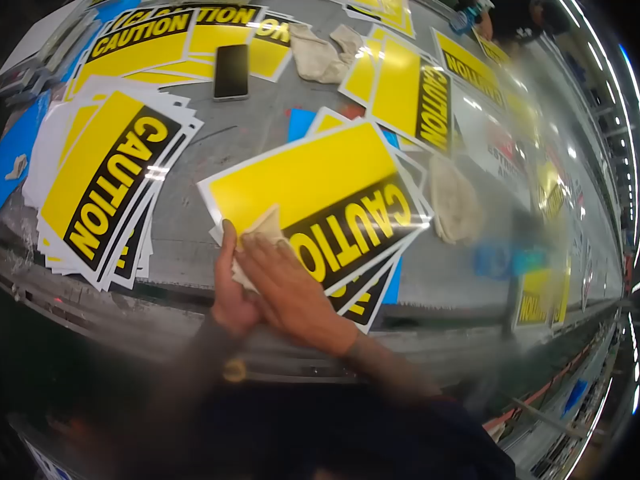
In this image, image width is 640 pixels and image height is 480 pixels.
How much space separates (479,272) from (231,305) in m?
0.56

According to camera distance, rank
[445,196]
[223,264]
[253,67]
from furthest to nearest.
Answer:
[445,196]
[253,67]
[223,264]

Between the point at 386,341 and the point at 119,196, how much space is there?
573 mm

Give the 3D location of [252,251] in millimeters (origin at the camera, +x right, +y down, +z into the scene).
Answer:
(-93, 16, 331)

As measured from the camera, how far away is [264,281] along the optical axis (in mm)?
308

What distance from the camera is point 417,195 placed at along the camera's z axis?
45.5 cm

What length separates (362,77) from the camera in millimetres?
459

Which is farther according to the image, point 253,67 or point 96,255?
point 253,67

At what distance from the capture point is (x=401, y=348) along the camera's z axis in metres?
0.45

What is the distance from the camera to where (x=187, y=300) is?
1.647 ft

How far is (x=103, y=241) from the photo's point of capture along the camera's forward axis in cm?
31.4

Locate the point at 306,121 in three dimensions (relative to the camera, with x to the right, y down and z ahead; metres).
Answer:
(-0.022, -0.222, 0.422)

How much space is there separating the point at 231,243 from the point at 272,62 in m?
0.40

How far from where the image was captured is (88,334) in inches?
11.55

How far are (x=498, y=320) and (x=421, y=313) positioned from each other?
30.9cm

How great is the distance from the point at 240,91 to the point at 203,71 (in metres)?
0.10

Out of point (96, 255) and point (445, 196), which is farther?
point (445, 196)

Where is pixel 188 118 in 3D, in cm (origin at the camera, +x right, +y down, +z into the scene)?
(-23.7, -22.7, 36.7)

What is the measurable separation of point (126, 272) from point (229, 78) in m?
0.41

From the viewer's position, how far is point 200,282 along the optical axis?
375 mm

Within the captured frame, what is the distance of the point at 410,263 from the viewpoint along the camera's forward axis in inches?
18.51

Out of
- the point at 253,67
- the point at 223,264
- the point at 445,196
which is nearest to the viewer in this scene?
the point at 223,264

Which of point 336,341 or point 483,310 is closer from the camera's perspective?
point 336,341
